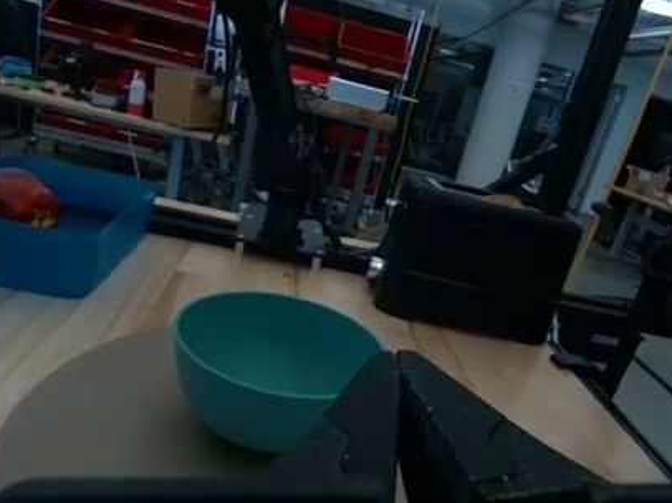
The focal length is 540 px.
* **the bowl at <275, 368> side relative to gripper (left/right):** Left.
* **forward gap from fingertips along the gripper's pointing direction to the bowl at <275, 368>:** 29cm.
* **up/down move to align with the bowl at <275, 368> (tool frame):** Down: 16cm.
